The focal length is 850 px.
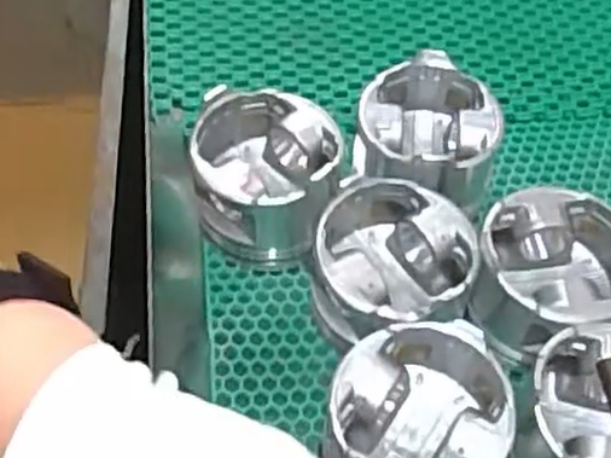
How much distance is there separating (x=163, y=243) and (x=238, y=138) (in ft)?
0.309

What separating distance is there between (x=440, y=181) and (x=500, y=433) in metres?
0.174

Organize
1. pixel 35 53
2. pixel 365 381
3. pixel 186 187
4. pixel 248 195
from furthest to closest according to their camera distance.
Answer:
pixel 35 53, pixel 186 187, pixel 248 195, pixel 365 381

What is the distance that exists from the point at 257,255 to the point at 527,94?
0.281 meters

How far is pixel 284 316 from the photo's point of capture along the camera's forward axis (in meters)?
0.582

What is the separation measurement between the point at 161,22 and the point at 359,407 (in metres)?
0.437

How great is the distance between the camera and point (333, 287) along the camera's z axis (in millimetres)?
510

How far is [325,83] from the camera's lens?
0.720 meters

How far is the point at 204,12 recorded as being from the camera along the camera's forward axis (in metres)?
0.781

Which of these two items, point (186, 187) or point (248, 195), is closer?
point (248, 195)

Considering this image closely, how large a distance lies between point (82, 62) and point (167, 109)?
84.0 centimetres

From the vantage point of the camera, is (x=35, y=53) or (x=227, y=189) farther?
(x=35, y=53)

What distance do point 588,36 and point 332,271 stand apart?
397mm

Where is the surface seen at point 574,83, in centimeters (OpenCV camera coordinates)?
(23.2, -12.5, 72.3)

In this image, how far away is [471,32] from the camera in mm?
761

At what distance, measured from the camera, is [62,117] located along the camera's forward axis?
155.0cm

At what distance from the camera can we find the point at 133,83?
0.716m

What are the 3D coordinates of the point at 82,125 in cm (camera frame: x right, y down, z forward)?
(-39.9, -18.6, 155.4)

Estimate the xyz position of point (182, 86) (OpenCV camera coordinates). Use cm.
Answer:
(-10.2, -11.9, 71.7)

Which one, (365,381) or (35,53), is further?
(35,53)

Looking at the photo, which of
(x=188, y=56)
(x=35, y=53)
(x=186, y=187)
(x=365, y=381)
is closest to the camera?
(x=365, y=381)

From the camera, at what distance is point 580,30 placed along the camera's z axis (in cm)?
76.5

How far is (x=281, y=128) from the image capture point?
596 millimetres
